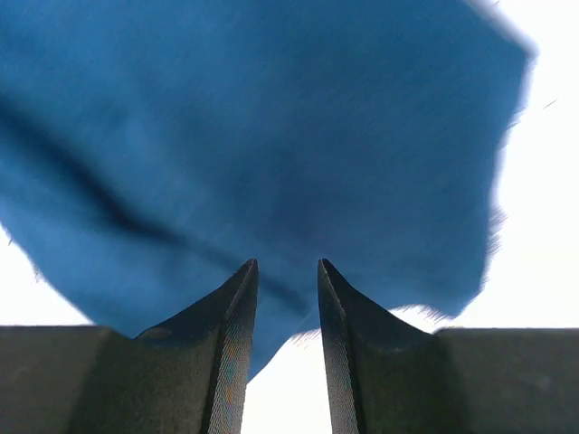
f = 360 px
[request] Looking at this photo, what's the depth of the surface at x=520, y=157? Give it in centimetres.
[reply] In camera coordinates, the surface at x=520, y=157 has a depth of 12.7 centimetres.
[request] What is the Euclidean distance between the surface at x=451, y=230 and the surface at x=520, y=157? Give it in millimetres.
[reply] From the surface at x=451, y=230 to the surface at x=520, y=157 it is 37 millimetres.
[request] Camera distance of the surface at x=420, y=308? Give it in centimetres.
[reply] The depth of the surface at x=420, y=308 is 17.6 centimetres.
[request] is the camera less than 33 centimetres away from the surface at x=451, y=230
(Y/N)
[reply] Y.
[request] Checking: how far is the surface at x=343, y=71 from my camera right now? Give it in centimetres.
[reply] The camera is separated from the surface at x=343, y=71 by 11.8 centimetres.
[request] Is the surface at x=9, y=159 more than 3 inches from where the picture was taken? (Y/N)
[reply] Y.
